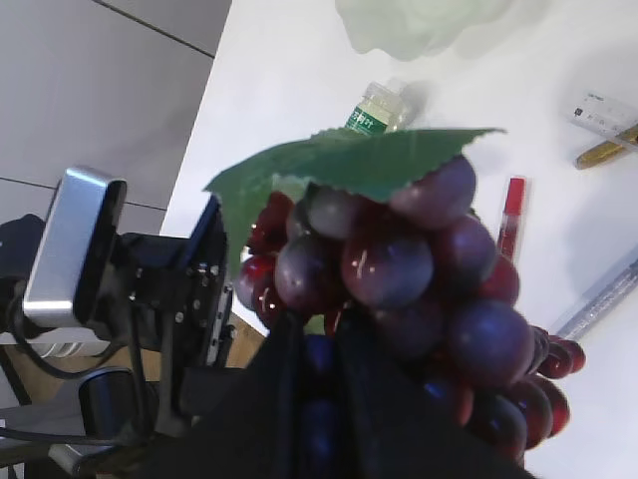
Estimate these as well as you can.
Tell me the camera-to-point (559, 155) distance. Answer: 42.7 cm
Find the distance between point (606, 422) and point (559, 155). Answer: 21.7 cm
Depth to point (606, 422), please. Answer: 37.4 cm
